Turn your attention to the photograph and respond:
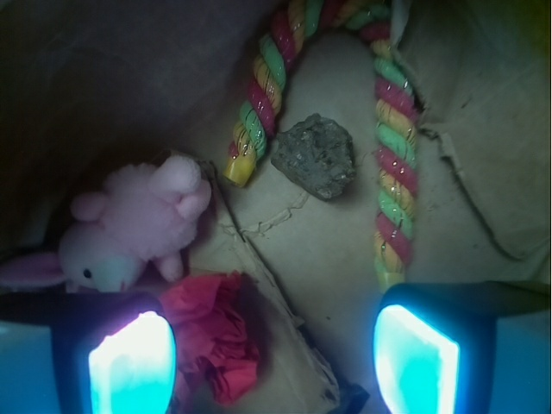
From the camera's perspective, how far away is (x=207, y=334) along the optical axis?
10.5cm

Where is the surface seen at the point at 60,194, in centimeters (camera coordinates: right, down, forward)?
(-9.9, -0.8, 13.4)

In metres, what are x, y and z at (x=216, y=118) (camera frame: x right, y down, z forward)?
(-0.024, -0.048, 0.148)

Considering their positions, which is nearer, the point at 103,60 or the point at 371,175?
the point at 103,60

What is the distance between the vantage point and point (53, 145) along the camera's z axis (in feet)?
0.372

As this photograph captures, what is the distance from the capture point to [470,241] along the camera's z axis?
135 mm

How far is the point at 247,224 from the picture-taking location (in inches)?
5.82

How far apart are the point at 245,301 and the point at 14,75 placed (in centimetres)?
12.9

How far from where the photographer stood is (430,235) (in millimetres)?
138

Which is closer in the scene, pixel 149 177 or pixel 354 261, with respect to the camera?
pixel 149 177

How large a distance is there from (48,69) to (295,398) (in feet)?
0.572

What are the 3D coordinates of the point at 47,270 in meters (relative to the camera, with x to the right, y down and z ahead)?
(-0.098, 0.027, 0.123)

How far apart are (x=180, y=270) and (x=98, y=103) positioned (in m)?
0.085

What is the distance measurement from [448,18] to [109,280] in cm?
19.6

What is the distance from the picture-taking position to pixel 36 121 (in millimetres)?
100

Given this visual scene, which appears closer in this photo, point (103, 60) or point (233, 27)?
point (103, 60)

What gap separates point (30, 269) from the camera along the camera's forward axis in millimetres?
119

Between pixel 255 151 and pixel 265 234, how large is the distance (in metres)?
0.042

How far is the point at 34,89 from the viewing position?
9.2 cm

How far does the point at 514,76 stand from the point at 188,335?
7.53 inches

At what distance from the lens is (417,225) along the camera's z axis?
13.9 centimetres
